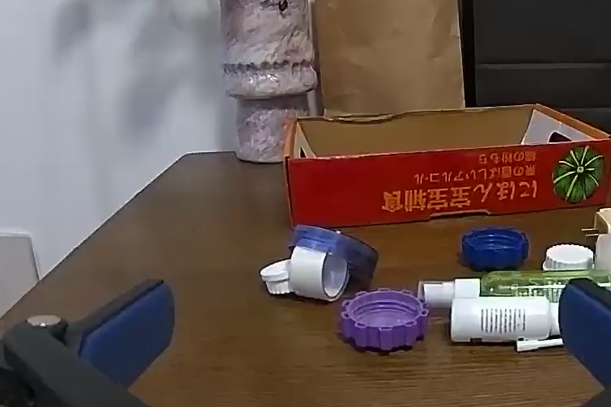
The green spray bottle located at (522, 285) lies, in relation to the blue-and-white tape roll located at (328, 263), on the right side of it in the image.
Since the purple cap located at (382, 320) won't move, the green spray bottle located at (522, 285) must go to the left in the image to meet it.
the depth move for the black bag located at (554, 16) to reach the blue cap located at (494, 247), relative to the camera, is closer
